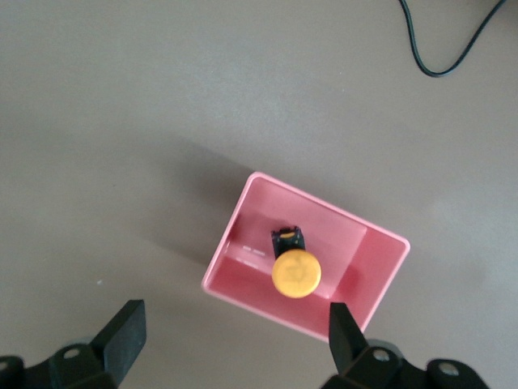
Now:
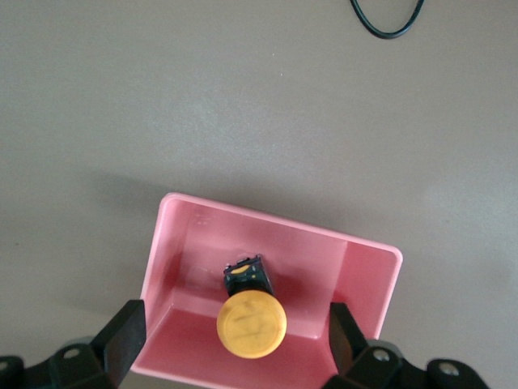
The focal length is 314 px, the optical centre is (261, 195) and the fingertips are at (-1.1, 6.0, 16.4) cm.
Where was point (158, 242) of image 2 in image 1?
[242, 205]
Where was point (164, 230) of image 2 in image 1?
[245, 199]
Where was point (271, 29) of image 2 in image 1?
[343, 52]
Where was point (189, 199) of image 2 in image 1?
[269, 178]
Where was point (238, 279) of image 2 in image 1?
[285, 242]
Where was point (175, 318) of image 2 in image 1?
[228, 263]
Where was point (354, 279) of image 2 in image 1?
[367, 258]
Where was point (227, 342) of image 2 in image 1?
[278, 282]
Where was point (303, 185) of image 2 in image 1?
[341, 179]
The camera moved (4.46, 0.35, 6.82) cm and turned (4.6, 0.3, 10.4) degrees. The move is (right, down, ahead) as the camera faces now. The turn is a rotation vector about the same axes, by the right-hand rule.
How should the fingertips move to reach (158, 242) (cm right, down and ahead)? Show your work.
Match in image 1: (242, 205)
Lens distortion: small
Without the rotation = (242, 205) rotated by (-4.6, -0.3, -10.4) degrees = (245, 234)
Shift in x = 245 − 158 = 87 px
Pixels from centre = 245 − 261 = -16 px
Depth = (focal length × move right − pixels from centre × move ahead) / shift = (314 × 4.46 − (-16) × 6.82) / 87 = (1400.44 − (-109.12)) / 87 = 1509.56 / 87 = 17.4 cm
Right of the camera = (x − centre x) × depth / focal length = (158 − 261) × 17.4 / 314 = -5.7 cm
Down from the camera = (y − centre y) × depth / focal length = (242 − 195) × 17.4 / 314 = 2.6 cm
Offset = (right, down, depth) − fingertips = (-5.7, 2.6, 17.4) − (-1.1, 6.0, 16.4) = (-4.6, -3.4, 1.0) cm
If I closed now, would that point be between the fingertips? no
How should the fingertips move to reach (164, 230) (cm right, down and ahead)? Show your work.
Match in image 1: (245, 199)
Lens distortion: small
Without the rotation = (245, 199) rotated by (-4.6, -0.3, -10.4) degrees = (247, 227)
Shift in x = 247 − 164 = 83 px
Pixels from centre = 247 − 261 = -14 px
Depth = (focal length × move right − pixels from centre × move ahead) / shift = (314 × 4.46 − (-14) × 6.82) / 83 = (1400.44 − (-95.48)) / 83 = 1495.92 / 83 = 18.0 cm
Right of the camera = (x − centre x) × depth / focal length = (164 − 261) × 18.0 / 314 = -5.6 cm
Down from the camera = (y − centre y) × depth / focal length = (230 − 195) × 18.0 / 314 = 2.0 cm
Offset = (right, down, depth) − fingertips = (-5.6, 2.0, 18.0) − (-1.1, 6.0, 16.4) = (-4.5, -4.0, 1.6) cm
If I closed now, would that point be between the fingertips? no
